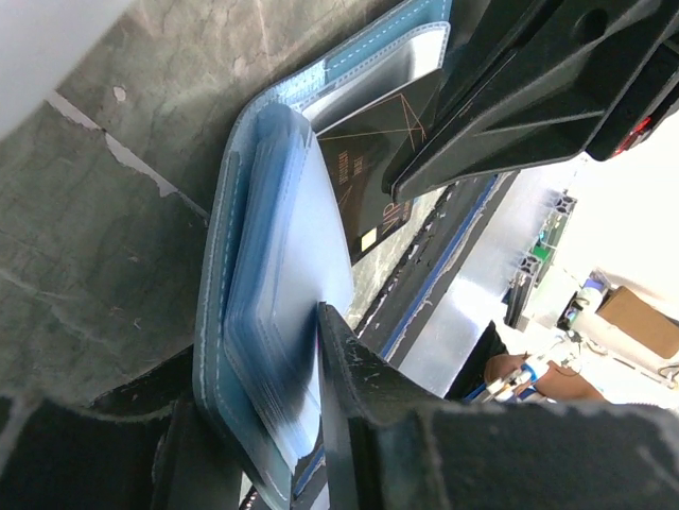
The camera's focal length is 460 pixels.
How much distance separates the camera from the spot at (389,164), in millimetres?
Close to 168 millimetres.
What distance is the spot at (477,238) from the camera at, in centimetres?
Around 39.1 centimetres.
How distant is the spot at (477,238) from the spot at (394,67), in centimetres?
~26.3 centimetres
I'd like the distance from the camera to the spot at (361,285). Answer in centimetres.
Estimated at 23.6 centimetres.
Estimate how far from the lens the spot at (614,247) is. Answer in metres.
Roughly 2.107 metres.
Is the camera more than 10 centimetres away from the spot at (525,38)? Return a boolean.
True
